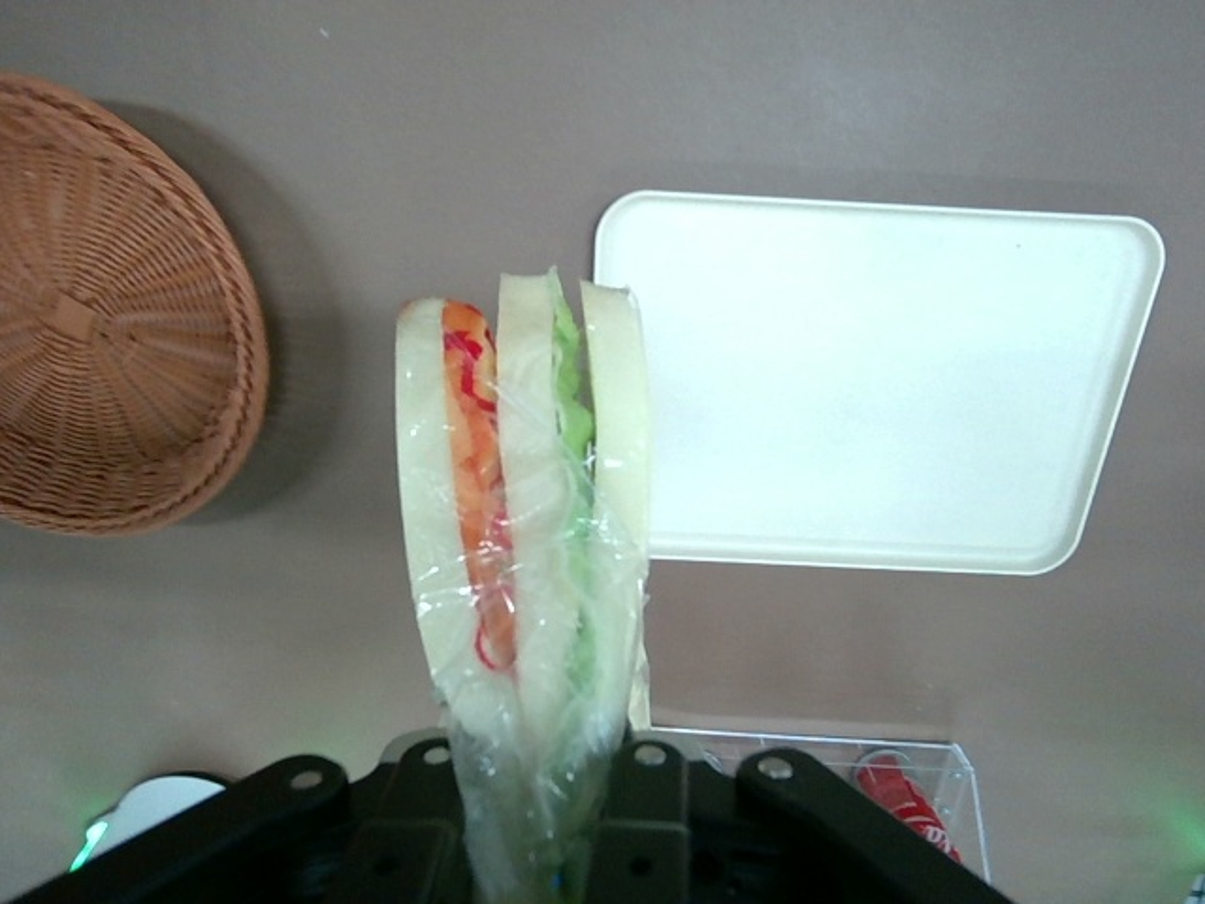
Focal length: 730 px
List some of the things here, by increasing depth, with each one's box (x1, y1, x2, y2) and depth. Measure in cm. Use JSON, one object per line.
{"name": "brown wicker basket", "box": [0, 73, 267, 535], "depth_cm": 50.1}
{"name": "white rectangular tray", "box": [595, 192, 1164, 574], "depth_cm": 51.8}
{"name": "clear plastic container", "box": [651, 727, 990, 883], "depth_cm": 64.4}

